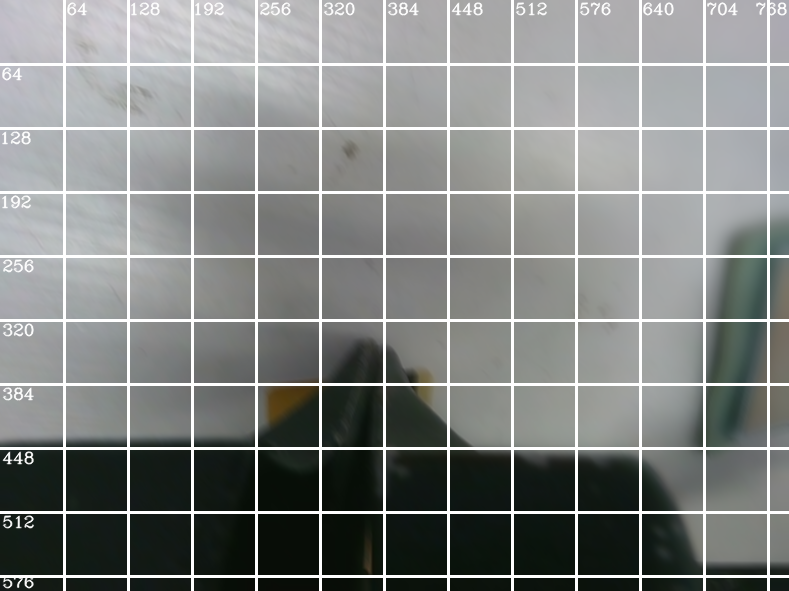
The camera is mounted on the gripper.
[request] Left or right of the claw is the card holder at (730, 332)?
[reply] right
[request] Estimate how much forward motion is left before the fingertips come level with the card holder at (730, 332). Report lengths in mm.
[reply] 30
